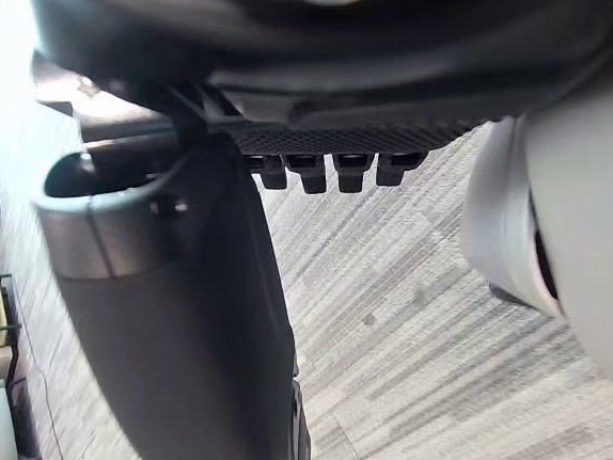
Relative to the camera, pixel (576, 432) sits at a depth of 48.9 cm.
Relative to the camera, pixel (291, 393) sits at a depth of 7.3 cm.
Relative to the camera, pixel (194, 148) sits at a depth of 5.2 cm.
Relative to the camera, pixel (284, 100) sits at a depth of 5.6 cm.
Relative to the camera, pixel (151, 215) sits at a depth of 4.5 cm.
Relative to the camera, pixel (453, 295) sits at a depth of 61.0 cm.
